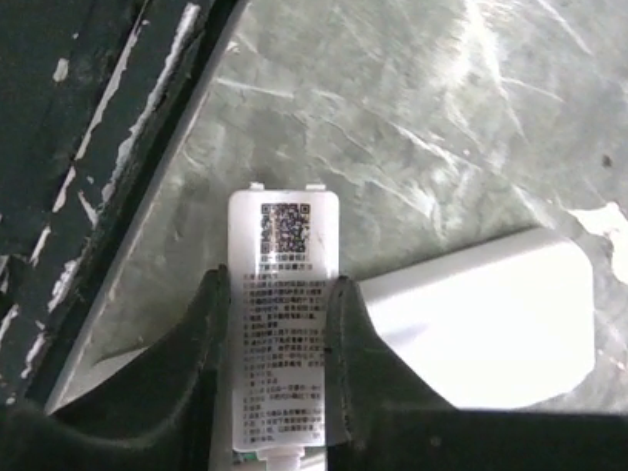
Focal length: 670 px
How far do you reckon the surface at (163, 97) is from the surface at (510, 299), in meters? around 0.096 m
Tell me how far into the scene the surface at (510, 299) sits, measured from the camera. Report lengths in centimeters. around 16.7 cm
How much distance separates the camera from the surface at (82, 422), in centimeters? around 7.1 cm
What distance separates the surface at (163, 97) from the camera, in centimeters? around 14.4 cm
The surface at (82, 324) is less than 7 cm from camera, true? no
